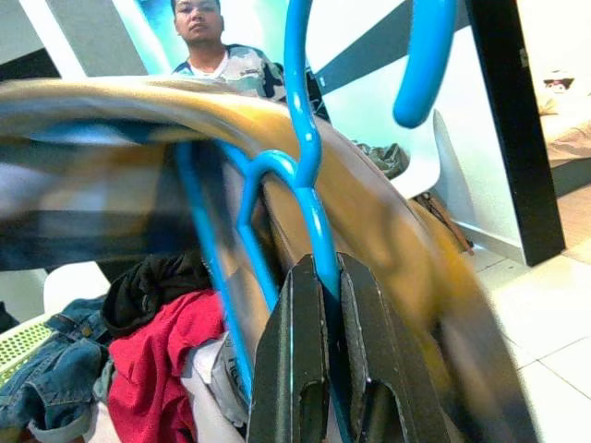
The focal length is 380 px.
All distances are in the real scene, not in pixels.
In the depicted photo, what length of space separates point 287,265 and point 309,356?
58 mm

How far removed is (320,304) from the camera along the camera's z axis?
8.2cm

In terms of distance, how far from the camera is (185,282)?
0.662 metres

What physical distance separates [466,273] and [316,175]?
7.2 cm

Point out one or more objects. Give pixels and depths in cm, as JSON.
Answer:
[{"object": "hook", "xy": [318, 248], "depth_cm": 9.1}]

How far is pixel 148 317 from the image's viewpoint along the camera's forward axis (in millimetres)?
668

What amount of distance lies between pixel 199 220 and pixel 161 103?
7.7cm

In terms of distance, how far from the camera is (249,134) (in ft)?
0.384

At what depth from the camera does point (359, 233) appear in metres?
0.121

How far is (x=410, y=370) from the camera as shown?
0.069 metres

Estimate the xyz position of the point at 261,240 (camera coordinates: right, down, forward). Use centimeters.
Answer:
(-1.3, 0.8, 13.5)

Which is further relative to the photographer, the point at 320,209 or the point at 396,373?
the point at 320,209

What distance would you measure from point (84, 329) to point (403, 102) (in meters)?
0.798

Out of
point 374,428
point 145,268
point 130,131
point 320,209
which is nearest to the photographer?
point 374,428

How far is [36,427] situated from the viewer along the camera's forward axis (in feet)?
1.854

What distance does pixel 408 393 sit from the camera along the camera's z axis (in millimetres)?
65

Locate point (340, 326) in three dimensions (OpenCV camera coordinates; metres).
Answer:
(0.010, 0.025, 0.087)

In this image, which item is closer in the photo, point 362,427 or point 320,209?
point 362,427
